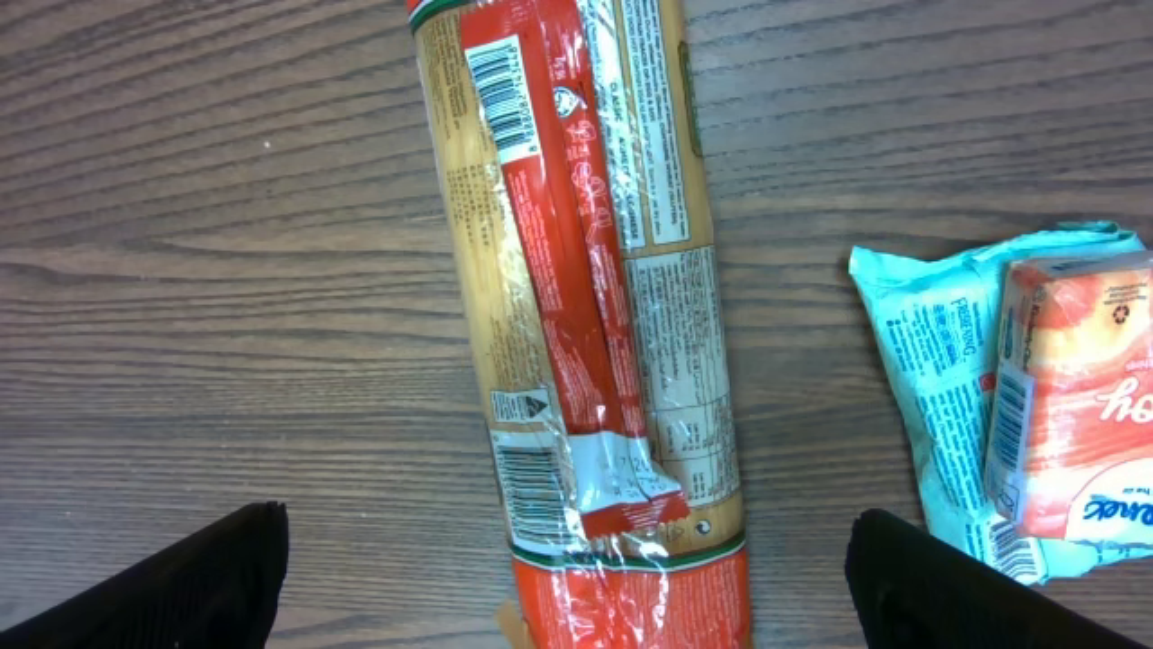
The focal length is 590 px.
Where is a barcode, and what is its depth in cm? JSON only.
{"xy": [494, 60], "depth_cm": 16.1}
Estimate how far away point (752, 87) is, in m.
0.189
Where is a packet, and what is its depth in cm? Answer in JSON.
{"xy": [930, 298], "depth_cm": 17.1}
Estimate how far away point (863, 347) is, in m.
0.199
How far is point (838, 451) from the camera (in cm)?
20.7
